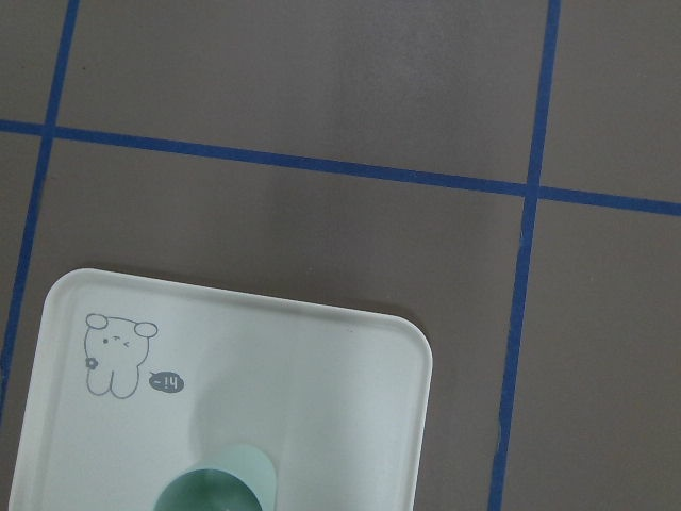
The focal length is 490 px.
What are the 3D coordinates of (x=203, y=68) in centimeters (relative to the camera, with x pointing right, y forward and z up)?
(-11.5, 41.0, 15.5)

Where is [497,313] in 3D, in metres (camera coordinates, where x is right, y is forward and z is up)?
(0.123, 0.386, -0.047)

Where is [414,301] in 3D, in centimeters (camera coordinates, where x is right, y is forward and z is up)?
(5.8, 39.0, -3.8)

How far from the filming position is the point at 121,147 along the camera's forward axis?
1.344 feet

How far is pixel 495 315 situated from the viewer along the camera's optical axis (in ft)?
1.266

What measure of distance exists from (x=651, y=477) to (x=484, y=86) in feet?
1.082

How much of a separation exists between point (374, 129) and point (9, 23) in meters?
0.330

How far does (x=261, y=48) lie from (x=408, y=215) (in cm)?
18.5

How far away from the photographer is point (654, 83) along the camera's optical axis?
1.280 ft

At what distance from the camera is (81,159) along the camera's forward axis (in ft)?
1.348

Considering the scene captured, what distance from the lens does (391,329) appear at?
0.386 m

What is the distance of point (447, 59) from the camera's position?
0.400m

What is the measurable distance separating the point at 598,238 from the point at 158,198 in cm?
35.6

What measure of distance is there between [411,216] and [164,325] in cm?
21.7

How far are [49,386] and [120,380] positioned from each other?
0.058 m

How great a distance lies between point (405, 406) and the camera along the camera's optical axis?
383 mm

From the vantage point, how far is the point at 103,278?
0.399m

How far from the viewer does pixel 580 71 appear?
0.394m
